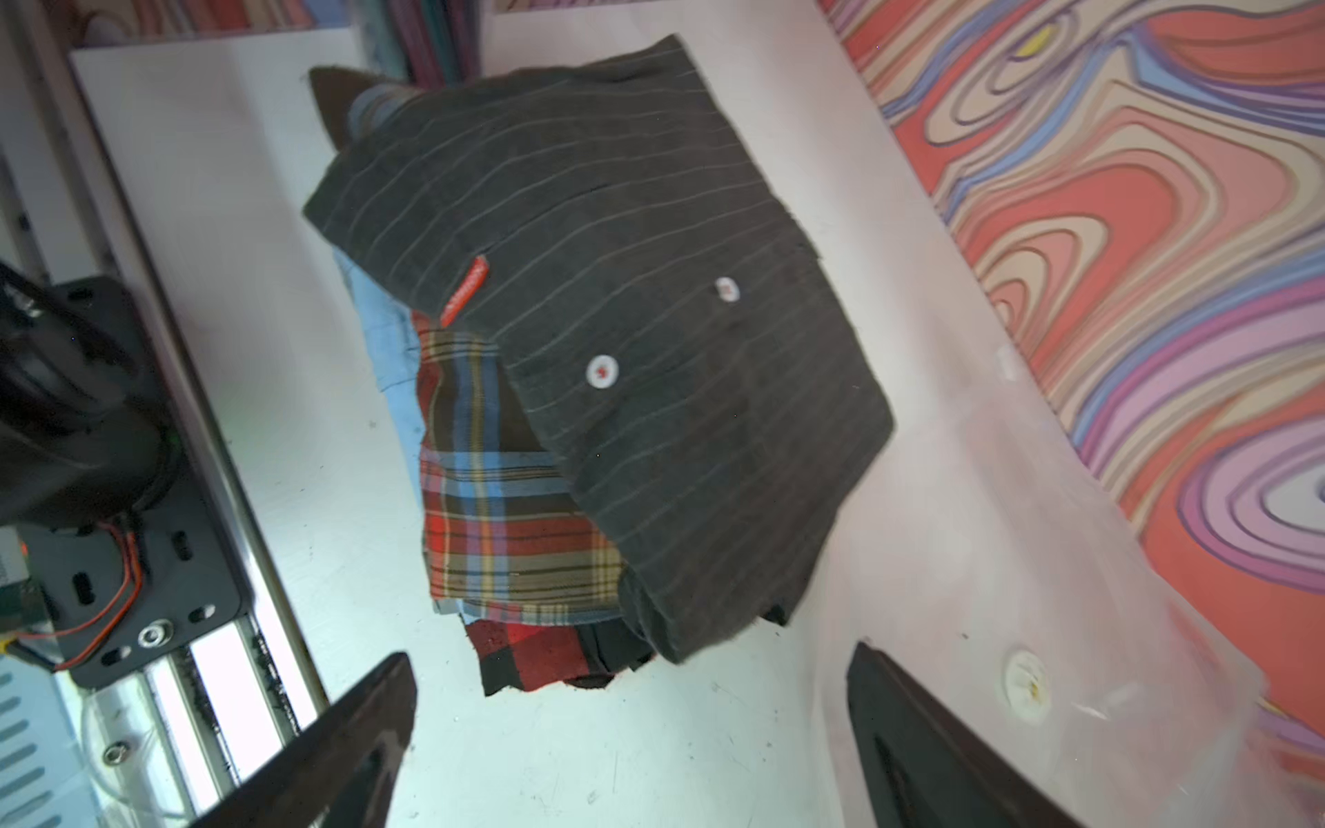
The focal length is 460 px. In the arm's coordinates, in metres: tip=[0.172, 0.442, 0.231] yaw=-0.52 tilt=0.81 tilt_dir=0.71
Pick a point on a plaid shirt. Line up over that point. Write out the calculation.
Plaid shirt: pixel (517, 553)
Spot straight below the gripper: (548, 611)
Error right in the picture ≈ -0.016 m
Error up in the picture ≈ 0.024 m
Picture right, in the arm's axes = (cos(yaw), sin(yaw)) = (cos(-0.52), sin(-0.52)) = (0.868, -0.497)
Picture up, in the arm's axes = (-sin(yaw), cos(yaw)) = (0.497, 0.868)
Move = error right × picture right + error up × picture up = -0.016 × (0.868, -0.497) + 0.024 × (0.497, 0.868) = (-0.002, 0.029) m
Target = tip + move = (0.172, 0.442) + (-0.002, 0.029) = (0.170, 0.471) m
Length of the move = √((-0.002)² + 0.029²) = 0.029 m
Already lined up (within 0.02 m)? 0.029 ≥ 0.02, so no
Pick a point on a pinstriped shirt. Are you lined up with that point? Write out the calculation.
Pinstriped shirt: pixel (586, 176)
Spot straight below the gripper: (548, 611)
Error right in the picture ≈ -0.006 m (measured parallel to the ground, though from here the point appears right of the landing spot)
Error up in the picture ≈ 0.167 m
Picture right, in the arm's axes = (cos(yaw), sin(yaw)) = (cos(-0.52), sin(-0.52)) = (0.868, -0.497)
Picture up, in the arm's axes = (-sin(yaw), cos(yaw)) = (0.497, 0.868)
Move = error right × picture right + error up × picture up = -0.006 × (0.868, -0.497) + 0.167 × (0.497, 0.868) = (0.078, 0.148) m
Target = tip + move = (0.172, 0.442) + (0.078, 0.148) = (0.250, 0.590) m
Length of the move = √(0.078² + 0.148²) = 0.167 m
Lined up (within 0.02 m)? 0.167 ≥ 0.02, so no
